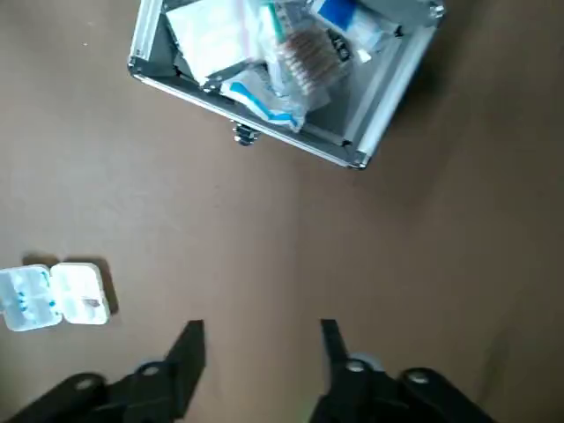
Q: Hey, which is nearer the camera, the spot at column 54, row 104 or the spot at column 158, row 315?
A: Looking at the spot at column 54, row 104 and the spot at column 158, row 315, what sits nearer the lens is the spot at column 54, row 104.
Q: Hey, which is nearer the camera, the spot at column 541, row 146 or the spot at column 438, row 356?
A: Looking at the spot at column 541, row 146 and the spot at column 438, row 356, what sits nearer the lens is the spot at column 541, row 146.
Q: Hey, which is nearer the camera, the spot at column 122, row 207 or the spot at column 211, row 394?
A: Looking at the spot at column 122, row 207 and the spot at column 211, row 394, what sits nearer the lens is the spot at column 122, row 207.
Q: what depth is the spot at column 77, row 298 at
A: In camera coordinates, the spot at column 77, row 298 has a depth of 0.551 metres.
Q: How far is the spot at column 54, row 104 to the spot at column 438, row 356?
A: The segment joining the spot at column 54, row 104 and the spot at column 438, row 356 has a length of 0.695 metres.
